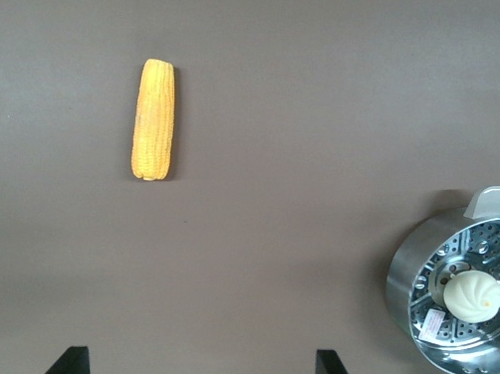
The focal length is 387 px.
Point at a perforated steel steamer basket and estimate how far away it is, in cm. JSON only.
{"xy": [407, 287], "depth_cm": 52.6}
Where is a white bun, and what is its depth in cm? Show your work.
Location: (474, 295)
Endpoints: (473, 270), (473, 323)
Apparent span = 323 - 270 = 53 px
Real span ≈ 7.9 cm
Depth = focal length * real span / apparent span = 387 * 7.9 / 53 = 57.7 cm
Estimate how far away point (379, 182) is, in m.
0.563
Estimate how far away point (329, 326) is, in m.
0.613
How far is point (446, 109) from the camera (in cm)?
54.3
